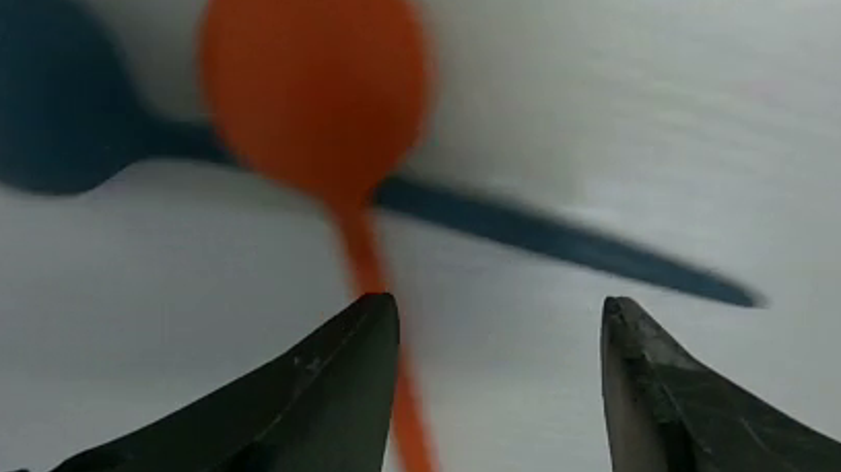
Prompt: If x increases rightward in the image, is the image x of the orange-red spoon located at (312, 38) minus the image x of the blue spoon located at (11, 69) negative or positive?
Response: positive

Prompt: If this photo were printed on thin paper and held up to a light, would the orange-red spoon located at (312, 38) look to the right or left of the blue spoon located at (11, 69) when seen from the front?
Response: right

